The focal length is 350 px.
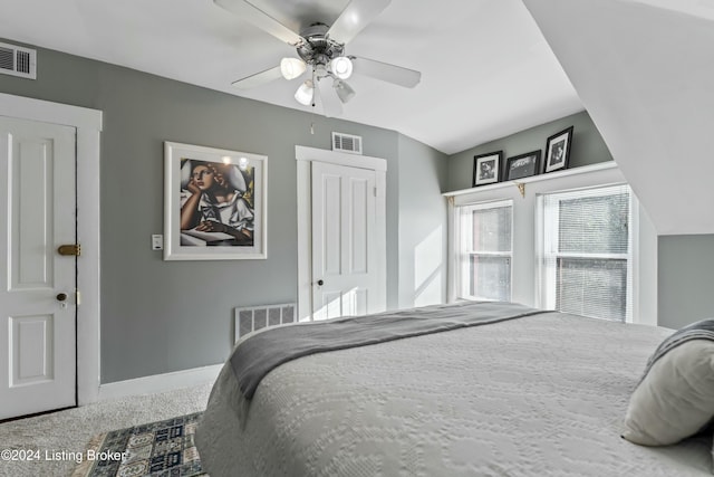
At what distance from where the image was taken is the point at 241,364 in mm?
1431

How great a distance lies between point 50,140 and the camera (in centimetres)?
248

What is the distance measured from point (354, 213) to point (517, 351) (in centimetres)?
257

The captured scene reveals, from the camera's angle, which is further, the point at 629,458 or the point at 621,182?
the point at 621,182

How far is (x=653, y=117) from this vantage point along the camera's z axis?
1.88 metres

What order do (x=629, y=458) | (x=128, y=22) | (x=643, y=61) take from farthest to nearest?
1. (x=128, y=22)
2. (x=643, y=61)
3. (x=629, y=458)

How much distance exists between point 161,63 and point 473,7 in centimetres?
225

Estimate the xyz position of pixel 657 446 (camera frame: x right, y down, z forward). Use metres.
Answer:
(0.60, 0.41, 0.70)

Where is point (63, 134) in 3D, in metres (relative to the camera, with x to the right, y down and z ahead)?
(-2.10, -0.74, 2.50)

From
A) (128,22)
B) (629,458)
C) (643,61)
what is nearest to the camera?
(629,458)

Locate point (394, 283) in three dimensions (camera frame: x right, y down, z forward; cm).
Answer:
(43, 51, 401)

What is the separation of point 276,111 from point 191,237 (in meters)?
1.41

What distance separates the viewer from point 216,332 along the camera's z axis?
9.96 feet

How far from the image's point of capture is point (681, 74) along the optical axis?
1628 mm

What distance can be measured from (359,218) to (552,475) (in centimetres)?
324

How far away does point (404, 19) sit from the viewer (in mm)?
2154

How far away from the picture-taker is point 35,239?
7.97 feet

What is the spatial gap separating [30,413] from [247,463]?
2293 mm

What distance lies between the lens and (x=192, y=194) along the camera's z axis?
294 centimetres

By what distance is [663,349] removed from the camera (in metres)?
0.86

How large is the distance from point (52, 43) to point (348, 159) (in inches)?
96.0

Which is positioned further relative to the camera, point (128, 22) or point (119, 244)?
point (119, 244)
